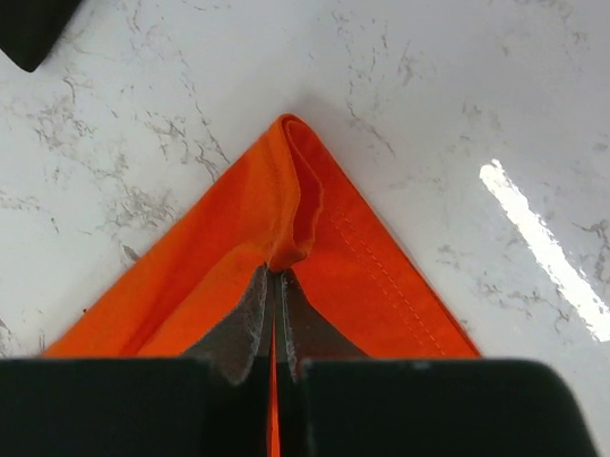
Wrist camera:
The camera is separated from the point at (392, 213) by 0.193 m.
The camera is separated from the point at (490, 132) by 0.174 m.
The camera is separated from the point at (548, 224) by 0.176 m.
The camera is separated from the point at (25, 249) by 0.262 m.
